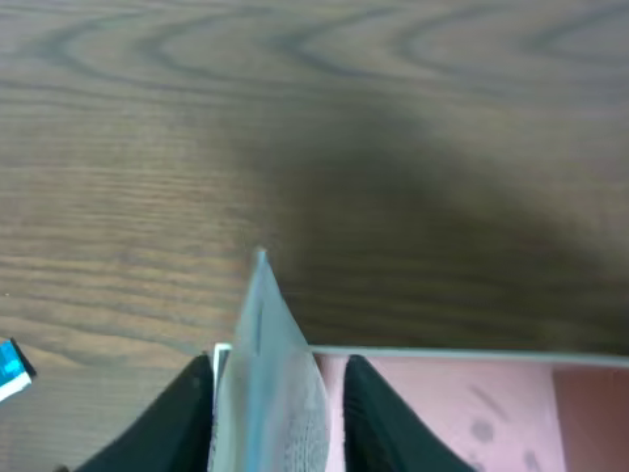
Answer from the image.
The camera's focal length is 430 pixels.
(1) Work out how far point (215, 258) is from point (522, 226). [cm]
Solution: 20.8 centimeters
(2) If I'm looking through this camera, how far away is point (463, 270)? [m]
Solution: 0.287 meters
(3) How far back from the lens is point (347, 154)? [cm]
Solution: 31.0 centimeters
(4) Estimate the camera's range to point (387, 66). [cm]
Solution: 33.5 centimeters
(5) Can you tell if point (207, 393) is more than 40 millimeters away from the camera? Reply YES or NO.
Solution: YES
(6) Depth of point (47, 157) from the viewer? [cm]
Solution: 29.9 centimeters
